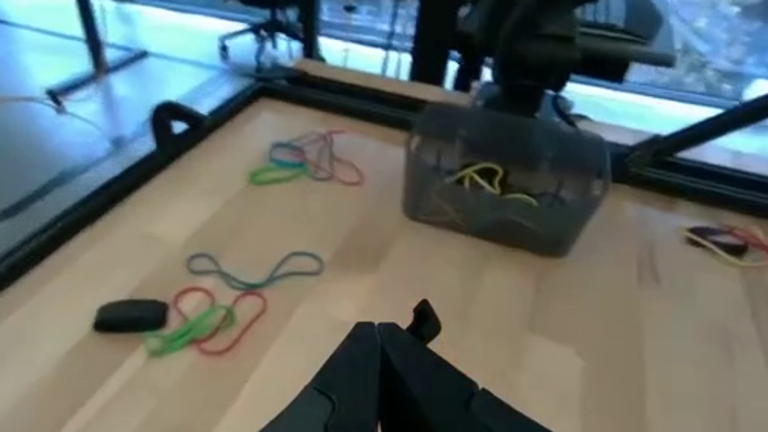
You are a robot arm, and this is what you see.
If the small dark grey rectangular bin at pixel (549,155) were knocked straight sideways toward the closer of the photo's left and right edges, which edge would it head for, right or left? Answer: right
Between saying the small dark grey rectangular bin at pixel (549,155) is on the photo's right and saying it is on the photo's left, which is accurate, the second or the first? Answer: the first
